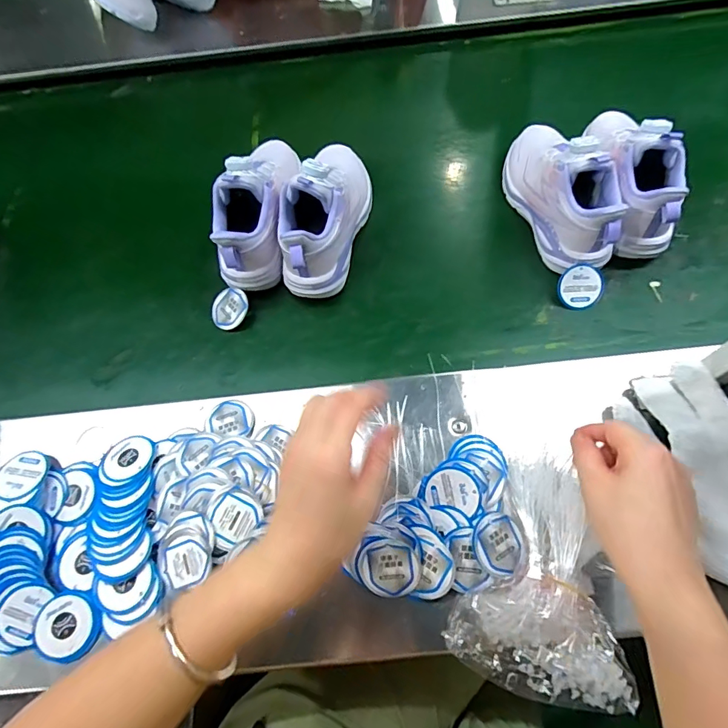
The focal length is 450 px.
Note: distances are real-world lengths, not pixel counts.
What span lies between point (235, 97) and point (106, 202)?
0.26 meters

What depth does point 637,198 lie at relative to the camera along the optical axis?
18.30 inches

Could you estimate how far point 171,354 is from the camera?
20.30 inches

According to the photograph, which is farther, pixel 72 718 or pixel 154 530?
pixel 154 530

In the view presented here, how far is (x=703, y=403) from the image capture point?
1.181 ft

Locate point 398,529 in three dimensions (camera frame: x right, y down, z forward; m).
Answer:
(0.028, 0.138, 0.375)

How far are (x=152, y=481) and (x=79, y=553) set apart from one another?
8.1 cm

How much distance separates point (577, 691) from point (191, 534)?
31.9cm

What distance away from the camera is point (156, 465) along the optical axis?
0.42 metres

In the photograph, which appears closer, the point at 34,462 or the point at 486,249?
the point at 34,462

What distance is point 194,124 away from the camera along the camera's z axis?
67.2cm

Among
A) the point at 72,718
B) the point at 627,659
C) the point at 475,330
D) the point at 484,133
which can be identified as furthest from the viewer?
the point at 484,133

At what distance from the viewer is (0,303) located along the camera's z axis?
56.1cm

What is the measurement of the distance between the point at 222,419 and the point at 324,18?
641mm

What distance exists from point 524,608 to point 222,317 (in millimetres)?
412

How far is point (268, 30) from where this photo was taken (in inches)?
26.93

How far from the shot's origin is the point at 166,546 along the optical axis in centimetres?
38.5

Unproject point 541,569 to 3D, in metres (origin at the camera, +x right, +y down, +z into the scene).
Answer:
(0.139, 0.162, 0.355)

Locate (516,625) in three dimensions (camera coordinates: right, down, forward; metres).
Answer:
(0.115, 0.198, 0.341)

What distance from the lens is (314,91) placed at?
0.71 meters

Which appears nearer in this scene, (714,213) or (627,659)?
(627,659)

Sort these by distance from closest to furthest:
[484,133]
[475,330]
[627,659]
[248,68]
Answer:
[627,659] → [475,330] → [484,133] → [248,68]

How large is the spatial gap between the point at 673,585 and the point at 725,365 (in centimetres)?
19.1
